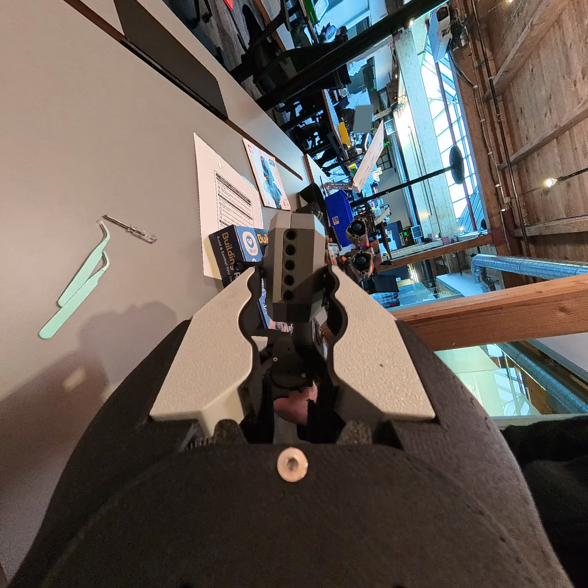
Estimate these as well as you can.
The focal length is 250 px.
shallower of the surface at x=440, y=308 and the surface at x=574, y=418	The surface at x=574, y=418.
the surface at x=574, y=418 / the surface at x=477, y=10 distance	673.5 centimetres.
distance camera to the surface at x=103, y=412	6.2 centimetres.
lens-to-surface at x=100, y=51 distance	32.1 centimetres.
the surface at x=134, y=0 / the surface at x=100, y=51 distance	17.7 centimetres.
